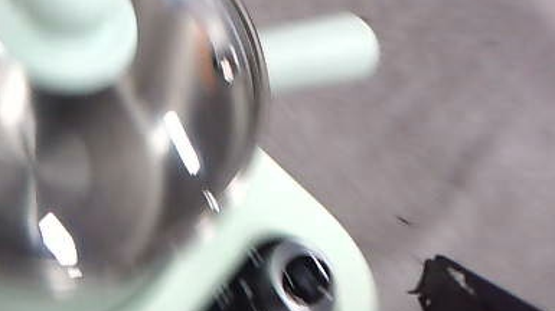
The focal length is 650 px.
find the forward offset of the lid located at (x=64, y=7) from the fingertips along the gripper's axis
About 0.087m along the axis.
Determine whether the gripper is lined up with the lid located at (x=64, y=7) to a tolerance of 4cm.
no
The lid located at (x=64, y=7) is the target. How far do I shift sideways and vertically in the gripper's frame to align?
Shift 0.037m left and 0.035m up.
